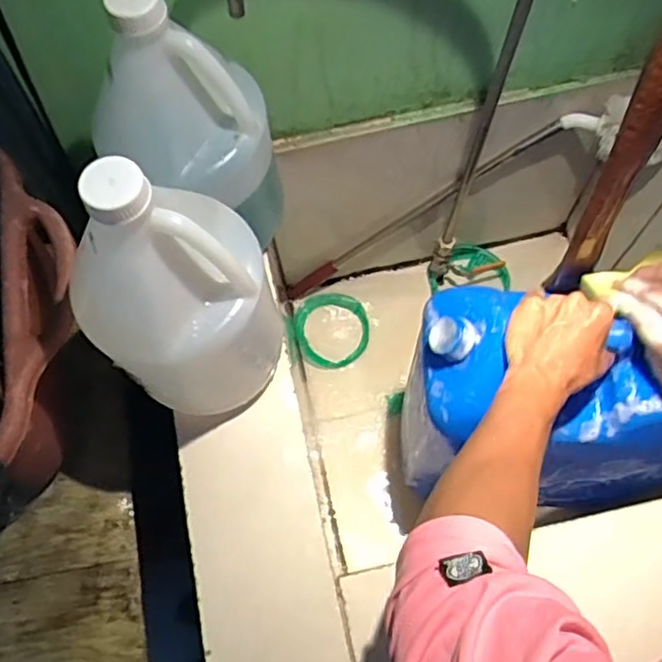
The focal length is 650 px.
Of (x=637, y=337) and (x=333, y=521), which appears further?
(x=333, y=521)

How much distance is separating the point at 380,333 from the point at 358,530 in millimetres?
320

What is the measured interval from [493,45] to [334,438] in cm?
59.2

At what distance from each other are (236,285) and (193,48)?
17.7 centimetres

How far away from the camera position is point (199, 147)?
1.752 feet

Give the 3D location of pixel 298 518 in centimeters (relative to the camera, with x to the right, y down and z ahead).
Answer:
(-3.0, 17.4, 59.9)

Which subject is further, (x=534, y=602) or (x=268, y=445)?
(x=268, y=445)

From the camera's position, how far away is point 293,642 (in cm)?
56.1

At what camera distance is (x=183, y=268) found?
1.507 ft

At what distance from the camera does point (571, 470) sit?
0.701m

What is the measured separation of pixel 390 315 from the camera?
3.661ft

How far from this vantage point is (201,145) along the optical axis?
534 mm

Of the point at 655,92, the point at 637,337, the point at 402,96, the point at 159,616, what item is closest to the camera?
the point at 655,92

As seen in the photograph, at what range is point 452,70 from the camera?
0.735m

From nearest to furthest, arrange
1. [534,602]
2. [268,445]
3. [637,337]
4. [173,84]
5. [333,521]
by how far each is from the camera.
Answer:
[534,602] → [173,84] → [637,337] → [268,445] → [333,521]

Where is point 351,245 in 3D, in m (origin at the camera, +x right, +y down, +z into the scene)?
(0.033, -0.136, 1.025)

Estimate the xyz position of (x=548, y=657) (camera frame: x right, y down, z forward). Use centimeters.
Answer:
(9.3, 14.0, 27.7)

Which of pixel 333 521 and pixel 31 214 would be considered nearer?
pixel 31 214

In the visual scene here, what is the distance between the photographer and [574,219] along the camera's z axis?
1.100 m

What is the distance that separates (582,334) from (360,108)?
0.378 m

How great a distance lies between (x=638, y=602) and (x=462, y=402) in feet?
0.748

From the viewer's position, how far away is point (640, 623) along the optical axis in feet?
1.828

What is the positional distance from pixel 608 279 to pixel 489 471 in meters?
0.266
